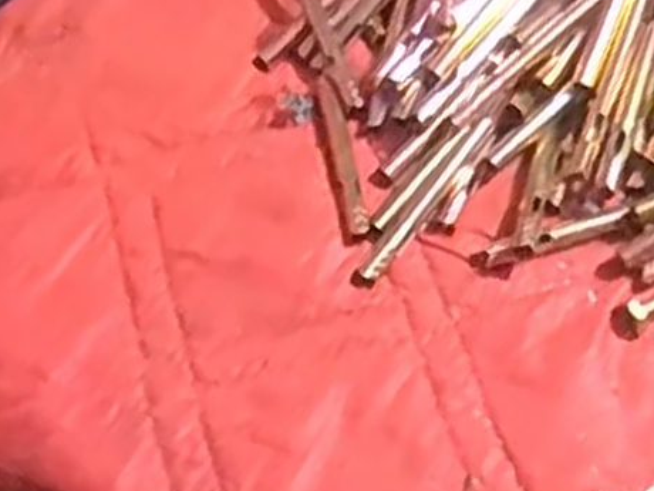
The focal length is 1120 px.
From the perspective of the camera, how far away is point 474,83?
0.493m

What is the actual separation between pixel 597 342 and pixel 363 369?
9.4 centimetres

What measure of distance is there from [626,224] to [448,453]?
0.407 ft

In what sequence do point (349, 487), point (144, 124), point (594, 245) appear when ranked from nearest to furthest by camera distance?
point (349, 487) < point (594, 245) < point (144, 124)

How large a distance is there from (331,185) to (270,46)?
0.089 meters

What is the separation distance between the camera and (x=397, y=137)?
496 mm

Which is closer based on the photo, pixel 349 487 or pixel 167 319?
pixel 349 487

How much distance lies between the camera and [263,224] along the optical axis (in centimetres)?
48.6

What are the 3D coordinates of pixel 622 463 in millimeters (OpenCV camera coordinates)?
(110, 81, 412)

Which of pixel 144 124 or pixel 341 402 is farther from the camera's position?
pixel 144 124

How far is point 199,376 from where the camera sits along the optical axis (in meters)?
0.453

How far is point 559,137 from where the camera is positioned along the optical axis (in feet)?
1.585

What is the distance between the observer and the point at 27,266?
0.484 metres

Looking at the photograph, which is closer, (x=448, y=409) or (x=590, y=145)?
(x=448, y=409)

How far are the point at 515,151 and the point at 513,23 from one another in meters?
0.062

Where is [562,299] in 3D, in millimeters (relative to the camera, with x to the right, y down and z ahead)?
(96, 22, 454)

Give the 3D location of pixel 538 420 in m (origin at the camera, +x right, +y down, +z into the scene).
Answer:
(0.081, 0.067, 0.426)

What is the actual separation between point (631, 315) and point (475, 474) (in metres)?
0.090

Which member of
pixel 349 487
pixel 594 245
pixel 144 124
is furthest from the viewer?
pixel 144 124

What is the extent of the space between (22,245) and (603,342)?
0.249m

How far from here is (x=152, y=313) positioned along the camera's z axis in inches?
18.44

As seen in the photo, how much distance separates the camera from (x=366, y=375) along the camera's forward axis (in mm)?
444

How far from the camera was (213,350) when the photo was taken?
0.458m
